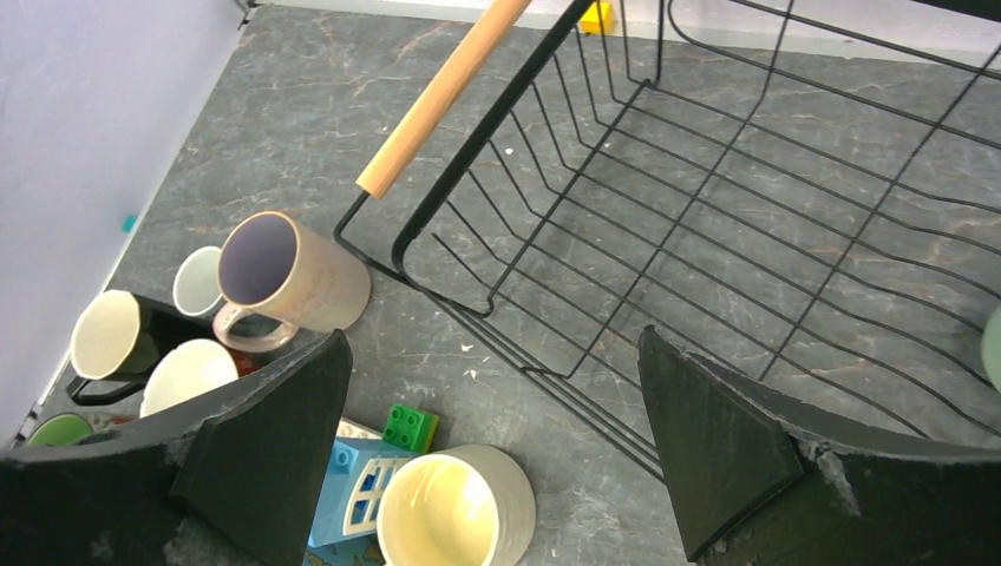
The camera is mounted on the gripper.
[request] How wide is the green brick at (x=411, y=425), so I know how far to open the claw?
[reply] It measures about 4.0 centimeters.
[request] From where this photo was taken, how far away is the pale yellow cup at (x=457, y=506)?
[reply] Roughly 42.4 centimeters from the viewpoint.
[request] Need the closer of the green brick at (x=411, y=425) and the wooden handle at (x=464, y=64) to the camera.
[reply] It looks like the wooden handle is nearer.
